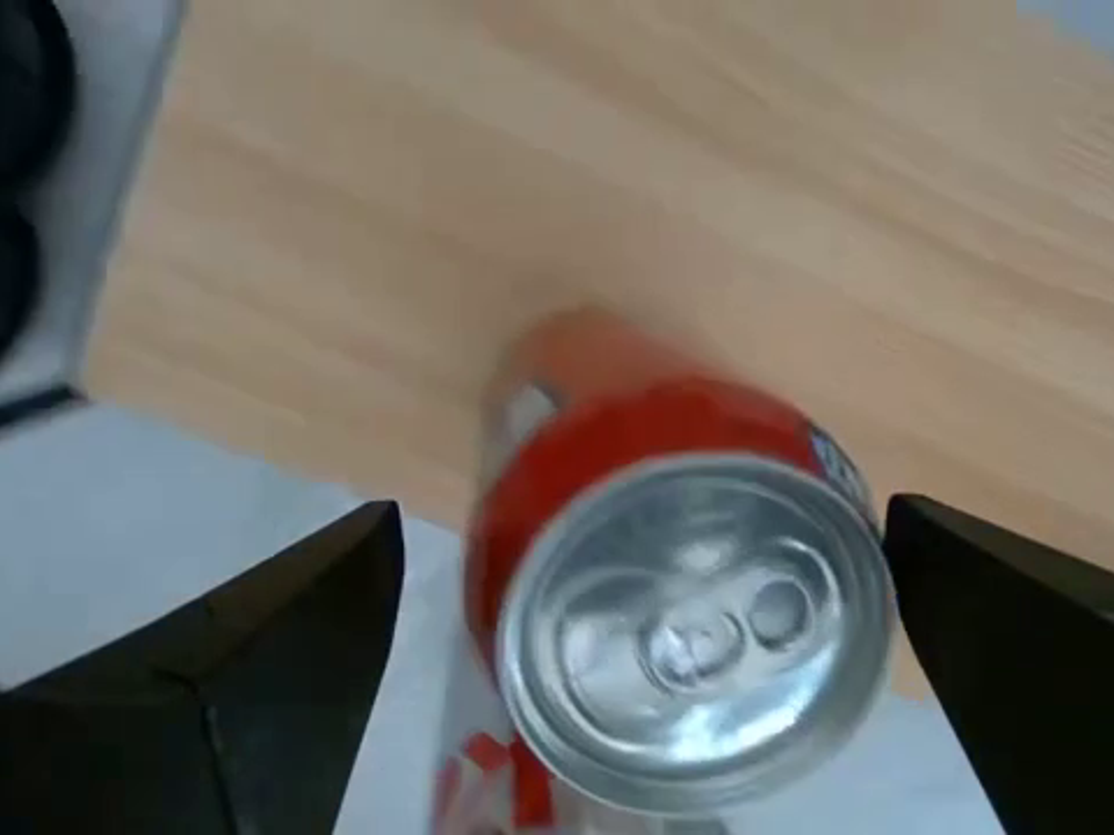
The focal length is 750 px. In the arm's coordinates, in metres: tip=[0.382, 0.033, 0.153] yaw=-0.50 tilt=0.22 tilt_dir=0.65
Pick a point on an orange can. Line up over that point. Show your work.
Orange can: at (676, 590)
Spot straight below the gripper: (643, 545)
Offset right in the image ~ 0.005 m
Offset up in the image ~ -0.004 m
Image right, in the arm's axes = (cos(yaw), sin(yaw)) = (cos(-0.50), sin(-0.50)) = (0.878, -0.479)
Image up, in the arm's axes = (-sin(yaw), cos(yaw)) = (0.479, 0.878)
Move = offset right * image right + offset up * image up = 0.005 * (0.878, -0.479) + (-0.004) * (0.479, 0.878) = (0.002, -0.006) m
Target = tip + move = (0.382, 0.033) + (0.002, -0.006) = (0.384, 0.027) m
Length of the move = sqrt(0.002**2 + (-0.006)**2) = 0.006 m
Lined up already (within 0.02 m)? 0.006 < 0.02, so yes
